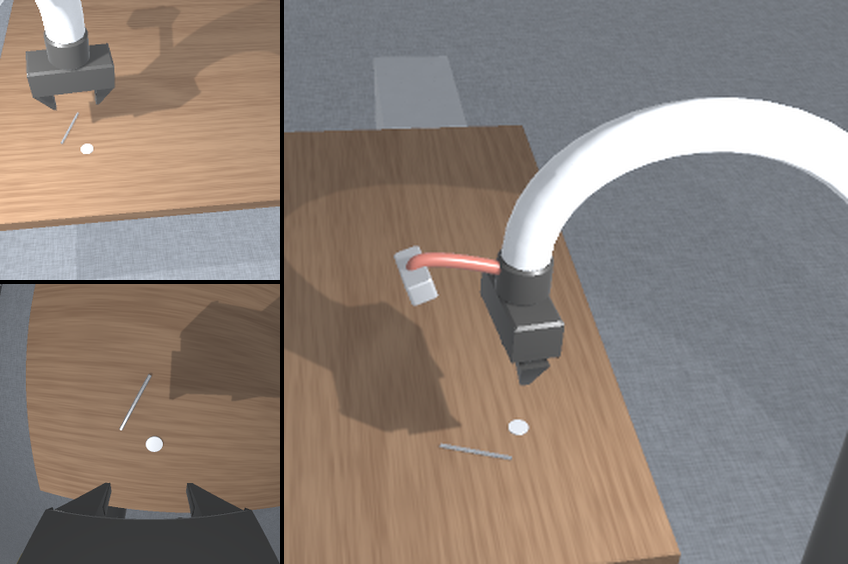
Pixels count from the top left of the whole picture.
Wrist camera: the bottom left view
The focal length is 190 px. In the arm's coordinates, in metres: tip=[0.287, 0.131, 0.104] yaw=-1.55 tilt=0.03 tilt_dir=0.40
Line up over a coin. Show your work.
Coin: at (154, 443)
Where the gripper would land: (149, 435)
Gap right in the picture ≈ 0.007 m
Gap up in the picture ≈ -0.011 m
Picture right, in the arm's axes = (cos(yaw), sin(yaw)) = (cos(-1.55), sin(-1.55)) = (0.021, -1.000)
Picture up, in the arm's axes = (-sin(yaw), cos(yaw)) = (1.000, 0.021)
Move = gap right * picture right + gap up * picture up = 0.007 * (0.021, -1.000) + (-0.011) * (1.000, 0.021) = (-0.011, -0.007) m
Goal = tip + move = (0.287, 0.131) + (-0.011, -0.007) = (0.276, 0.124) m
Length of the move = sqrt((-0.011)^2 + (-0.007)^2) = 0.013 m
Lined up before moving (within 0.02 m)? 0.013 < 0.02, so yes
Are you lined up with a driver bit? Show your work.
Driver bit: at (135, 401)
Where the gripper would land: (149, 435)
Gap right in the picture ≈ -0.017 m
Gap up in the picture ≈ 0.046 m
Picture right, in the arm's axes = (cos(yaw), sin(yaw)) = (cos(-1.55), sin(-1.55)) = (0.021, -1.000)
Picture up, in the arm's axes = (-sin(yaw), cos(yaw)) = (1.000, 0.021)
Move = gap right * picture right + gap up * picture up = -0.017 * (0.021, -1.000) + 0.046 * (1.000, 0.021) = (0.046, 0.018) m
Goal = tip + move = (0.287, 0.131) + (0.046, 0.018) = (0.333, 0.149) m
Length of the move = sqrt(0.046^2 + 0.018^2) = 0.049 m
Lined up (within 0.02 m)? 0.049 >= 0.02, so no
